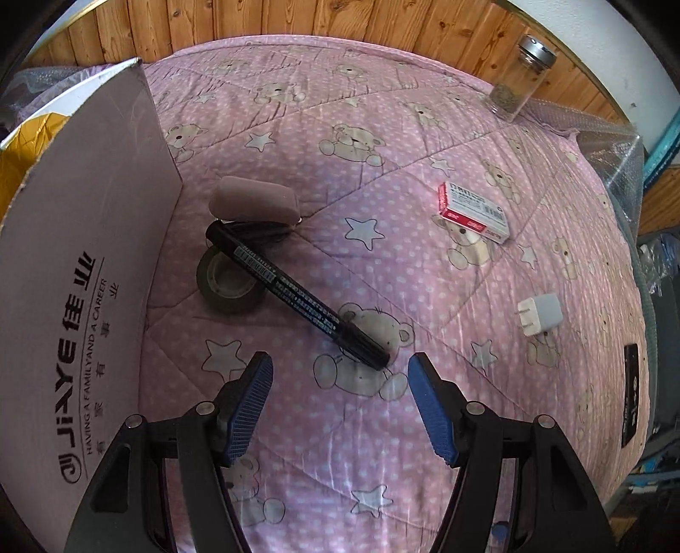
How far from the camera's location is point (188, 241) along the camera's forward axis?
0.161 m

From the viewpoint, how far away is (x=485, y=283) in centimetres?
18.9

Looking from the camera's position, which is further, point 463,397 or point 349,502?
point 349,502

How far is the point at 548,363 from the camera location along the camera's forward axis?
6.92 inches

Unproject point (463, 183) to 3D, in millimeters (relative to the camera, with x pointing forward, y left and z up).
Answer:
(226, -124, 106)

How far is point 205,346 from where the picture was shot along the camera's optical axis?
0.141m

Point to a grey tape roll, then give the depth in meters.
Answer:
(230, 284), 0.152 meters

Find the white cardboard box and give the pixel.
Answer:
(80, 272)

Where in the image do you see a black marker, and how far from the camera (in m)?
(293, 296), 0.144 m

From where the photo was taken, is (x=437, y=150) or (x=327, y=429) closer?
(x=327, y=429)

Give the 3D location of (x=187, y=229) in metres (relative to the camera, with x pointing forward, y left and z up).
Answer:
(0.164, 0.111, 0.043)

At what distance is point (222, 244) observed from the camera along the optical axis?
0.467 feet

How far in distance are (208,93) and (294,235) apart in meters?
0.245

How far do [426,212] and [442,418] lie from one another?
0.562 ft

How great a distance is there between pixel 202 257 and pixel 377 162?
166 mm

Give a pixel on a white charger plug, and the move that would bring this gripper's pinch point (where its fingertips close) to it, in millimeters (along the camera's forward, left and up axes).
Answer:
(540, 314), offset (40, -168, 13)

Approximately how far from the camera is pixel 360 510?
0.395ft

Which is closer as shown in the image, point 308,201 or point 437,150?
point 308,201

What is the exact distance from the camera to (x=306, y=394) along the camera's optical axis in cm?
14.3

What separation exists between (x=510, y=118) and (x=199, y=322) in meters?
0.555

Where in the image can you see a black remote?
(630,393)

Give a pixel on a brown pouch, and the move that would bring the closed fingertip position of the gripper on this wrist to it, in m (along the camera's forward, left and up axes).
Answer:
(254, 200), offset (0.013, 0.050, 0.087)

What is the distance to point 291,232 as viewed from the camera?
176mm
